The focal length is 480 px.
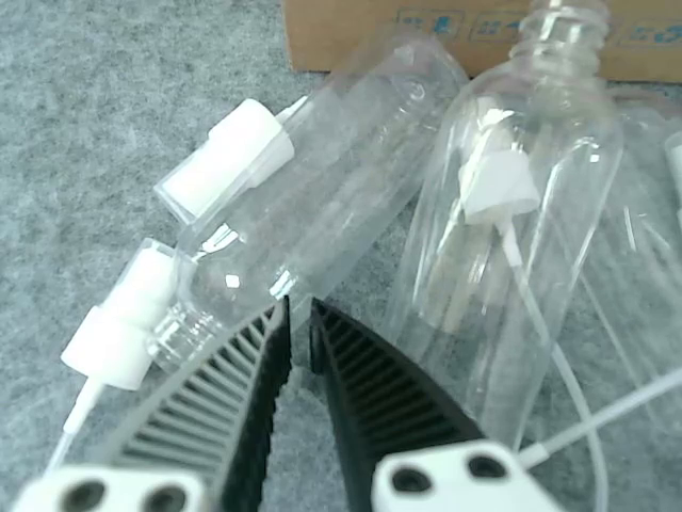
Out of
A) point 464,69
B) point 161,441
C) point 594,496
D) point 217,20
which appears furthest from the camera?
point 217,20

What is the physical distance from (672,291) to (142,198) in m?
0.185

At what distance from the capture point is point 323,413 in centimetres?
15.6

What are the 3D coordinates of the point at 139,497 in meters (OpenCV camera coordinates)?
(-0.029, 0.034, 0.069)

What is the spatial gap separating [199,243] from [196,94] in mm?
70

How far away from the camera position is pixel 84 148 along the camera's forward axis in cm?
18.3

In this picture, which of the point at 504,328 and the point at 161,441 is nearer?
the point at 161,441

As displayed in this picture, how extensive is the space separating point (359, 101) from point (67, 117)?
0.114m

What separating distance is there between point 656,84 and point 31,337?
0.781ft

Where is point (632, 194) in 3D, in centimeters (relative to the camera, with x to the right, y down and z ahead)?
(10.3, -2.2, 16.9)

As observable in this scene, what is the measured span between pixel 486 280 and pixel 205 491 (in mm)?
113

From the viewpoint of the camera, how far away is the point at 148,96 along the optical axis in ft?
0.625

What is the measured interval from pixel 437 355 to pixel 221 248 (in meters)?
0.078

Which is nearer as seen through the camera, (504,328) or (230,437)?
(230,437)

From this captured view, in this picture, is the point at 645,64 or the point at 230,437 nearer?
the point at 230,437

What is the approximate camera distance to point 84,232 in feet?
0.564

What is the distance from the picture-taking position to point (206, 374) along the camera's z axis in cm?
10.3

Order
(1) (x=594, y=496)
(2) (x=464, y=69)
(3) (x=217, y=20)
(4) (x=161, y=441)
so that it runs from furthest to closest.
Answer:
(3) (x=217, y=20), (2) (x=464, y=69), (1) (x=594, y=496), (4) (x=161, y=441)

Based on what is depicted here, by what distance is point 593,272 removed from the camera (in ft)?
0.530

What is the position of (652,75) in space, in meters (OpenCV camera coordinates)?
(0.110, -0.065, 0.169)

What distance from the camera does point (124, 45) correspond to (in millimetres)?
199

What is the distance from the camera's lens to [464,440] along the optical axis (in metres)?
0.083

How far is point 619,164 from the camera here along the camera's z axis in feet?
0.562
